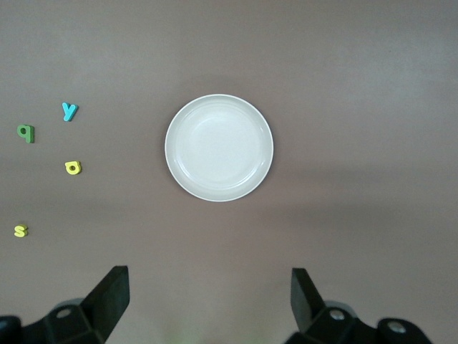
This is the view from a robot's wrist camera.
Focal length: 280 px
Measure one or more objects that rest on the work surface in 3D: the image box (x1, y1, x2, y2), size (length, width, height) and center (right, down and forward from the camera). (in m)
white plate: [165, 95, 273, 201]; [0.193, 0.193, 0.018]; [-0.018, -0.042, 0.522] m

